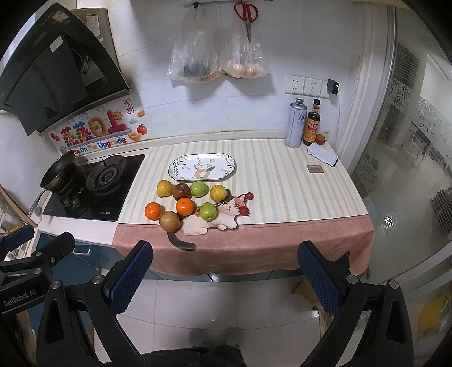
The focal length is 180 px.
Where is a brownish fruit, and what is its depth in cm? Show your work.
Pixel: (170, 222)
Edge pixels: (161, 215), (178, 227)
Size in the image = √((178 - 161)² + (227 - 215)²) = 21 px
Actual size ≈ 6.5 cm
Depth = focal length · actual size / size in the image = 180 · 6.5 / 21 = 55.7 cm
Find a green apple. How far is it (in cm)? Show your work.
Pixel: (208, 211)
Edge pixels: (201, 205), (214, 218)
Size in the image = √((214 - 201)² + (218 - 205)²) = 18 px
Actual size ≈ 5.9 cm
Depth = focal length · actual size / size in the image = 180 · 5.9 / 18 = 59.0 cm
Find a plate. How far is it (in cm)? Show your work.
Pixel: (211, 166)
Edge pixels: (168, 168), (235, 165)
Size in the image = √((235 - 168)² + (168 - 165)²) = 67 px
Actual size ≈ 28.2 cm
Depth = focal length · actual size / size in the image = 180 · 28.2 / 67 = 75.8 cm
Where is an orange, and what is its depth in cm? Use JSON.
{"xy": [152, 211], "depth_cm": 55.7}
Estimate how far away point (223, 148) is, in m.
0.82
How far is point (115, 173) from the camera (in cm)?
72.8
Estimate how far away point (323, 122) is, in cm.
75.3
